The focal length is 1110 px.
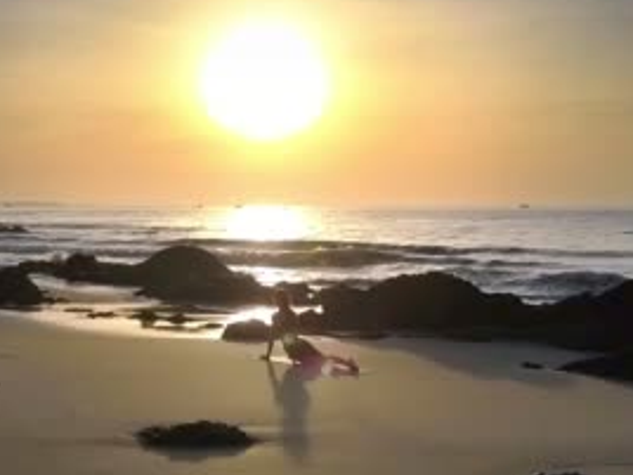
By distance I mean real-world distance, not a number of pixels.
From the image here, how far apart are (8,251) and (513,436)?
5265cm

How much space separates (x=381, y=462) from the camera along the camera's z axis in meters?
8.67

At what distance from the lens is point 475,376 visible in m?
14.3

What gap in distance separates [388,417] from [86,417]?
2.93 metres

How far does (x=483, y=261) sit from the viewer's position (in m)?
55.9

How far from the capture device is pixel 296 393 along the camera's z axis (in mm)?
12290

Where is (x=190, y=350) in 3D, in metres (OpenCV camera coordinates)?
(-1.84, 1.65, 16.17)

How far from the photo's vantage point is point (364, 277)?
46024mm

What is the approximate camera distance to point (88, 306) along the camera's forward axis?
87.1ft

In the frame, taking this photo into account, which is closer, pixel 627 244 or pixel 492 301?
pixel 492 301

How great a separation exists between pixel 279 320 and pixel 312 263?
3858 centimetres

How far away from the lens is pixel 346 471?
825cm

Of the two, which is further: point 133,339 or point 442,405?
point 133,339

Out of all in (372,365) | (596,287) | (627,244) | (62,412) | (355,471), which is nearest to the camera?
(355,471)

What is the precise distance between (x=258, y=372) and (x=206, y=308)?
12.9m

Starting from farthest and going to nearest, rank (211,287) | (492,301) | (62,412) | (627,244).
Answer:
1. (627,244)
2. (211,287)
3. (492,301)
4. (62,412)

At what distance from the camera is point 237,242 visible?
250ft

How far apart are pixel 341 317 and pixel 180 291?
912cm

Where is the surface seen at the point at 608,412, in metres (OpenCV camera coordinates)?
(3.02, 1.81, 11.63)

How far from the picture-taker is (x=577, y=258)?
5670 centimetres

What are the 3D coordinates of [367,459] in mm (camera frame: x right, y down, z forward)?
(396, 1738, 8744)

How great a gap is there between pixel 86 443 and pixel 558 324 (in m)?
12.4

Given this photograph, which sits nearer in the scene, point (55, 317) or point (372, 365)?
point (372, 365)
